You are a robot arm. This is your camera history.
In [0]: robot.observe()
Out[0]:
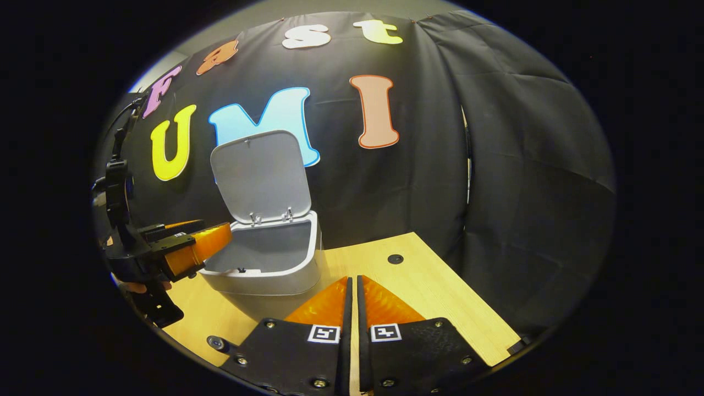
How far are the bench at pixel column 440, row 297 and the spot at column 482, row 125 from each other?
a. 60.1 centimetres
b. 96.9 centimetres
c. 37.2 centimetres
a. 60.1 centimetres
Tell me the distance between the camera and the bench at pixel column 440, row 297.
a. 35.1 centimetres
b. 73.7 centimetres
a. 35.1 centimetres
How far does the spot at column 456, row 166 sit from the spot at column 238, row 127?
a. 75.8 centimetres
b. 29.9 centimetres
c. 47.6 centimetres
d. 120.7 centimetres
a. 75.8 centimetres
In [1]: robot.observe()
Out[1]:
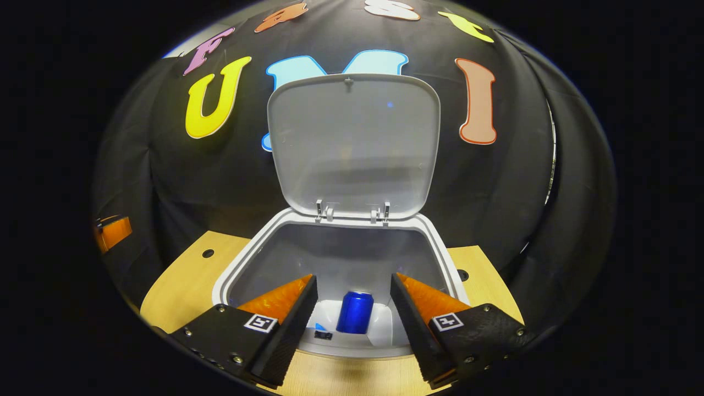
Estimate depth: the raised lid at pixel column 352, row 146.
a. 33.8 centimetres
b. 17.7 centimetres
b. 17.7 centimetres
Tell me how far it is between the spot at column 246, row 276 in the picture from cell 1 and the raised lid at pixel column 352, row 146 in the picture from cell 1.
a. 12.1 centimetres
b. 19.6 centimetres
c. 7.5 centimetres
b. 19.6 centimetres
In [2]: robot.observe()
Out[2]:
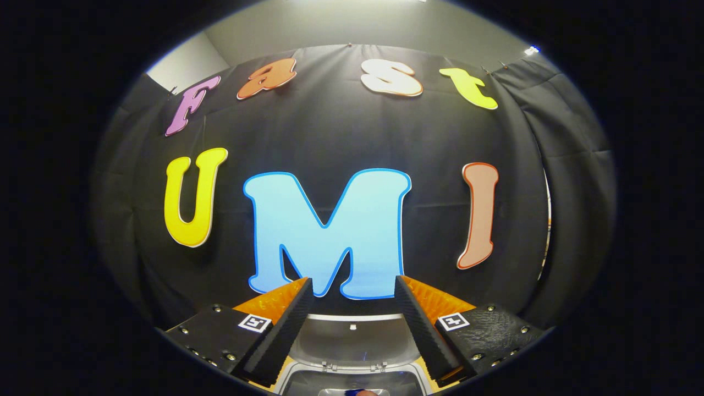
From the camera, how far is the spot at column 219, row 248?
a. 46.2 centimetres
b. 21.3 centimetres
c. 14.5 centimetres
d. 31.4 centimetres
d. 31.4 centimetres
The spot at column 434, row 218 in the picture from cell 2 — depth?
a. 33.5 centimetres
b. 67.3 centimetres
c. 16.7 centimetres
a. 33.5 centimetres
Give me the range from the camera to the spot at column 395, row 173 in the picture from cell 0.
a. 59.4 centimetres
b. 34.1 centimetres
a. 59.4 centimetres
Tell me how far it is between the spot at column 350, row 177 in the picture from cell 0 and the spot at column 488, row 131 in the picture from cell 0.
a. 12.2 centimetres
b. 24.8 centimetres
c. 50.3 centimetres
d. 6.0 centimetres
c. 50.3 centimetres
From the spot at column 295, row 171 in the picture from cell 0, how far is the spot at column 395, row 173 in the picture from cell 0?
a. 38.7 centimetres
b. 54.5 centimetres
a. 38.7 centimetres
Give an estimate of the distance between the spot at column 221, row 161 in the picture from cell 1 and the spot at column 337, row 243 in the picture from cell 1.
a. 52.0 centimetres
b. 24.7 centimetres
a. 52.0 centimetres
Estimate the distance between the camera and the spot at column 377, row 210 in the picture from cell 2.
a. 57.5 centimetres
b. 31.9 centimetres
b. 31.9 centimetres
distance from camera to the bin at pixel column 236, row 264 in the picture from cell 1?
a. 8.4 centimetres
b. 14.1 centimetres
b. 14.1 centimetres
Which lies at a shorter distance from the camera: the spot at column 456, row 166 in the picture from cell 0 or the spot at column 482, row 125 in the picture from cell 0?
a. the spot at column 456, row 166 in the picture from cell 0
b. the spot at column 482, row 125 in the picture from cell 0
b. the spot at column 482, row 125 in the picture from cell 0
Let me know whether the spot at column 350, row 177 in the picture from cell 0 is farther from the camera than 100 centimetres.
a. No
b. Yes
a. No
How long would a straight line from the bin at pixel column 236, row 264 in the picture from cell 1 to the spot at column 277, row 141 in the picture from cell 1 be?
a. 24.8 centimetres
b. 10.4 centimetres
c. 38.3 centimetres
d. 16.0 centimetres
d. 16.0 centimetres
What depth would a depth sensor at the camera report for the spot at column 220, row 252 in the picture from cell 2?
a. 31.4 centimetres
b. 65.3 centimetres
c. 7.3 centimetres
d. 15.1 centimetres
a. 31.4 centimetres
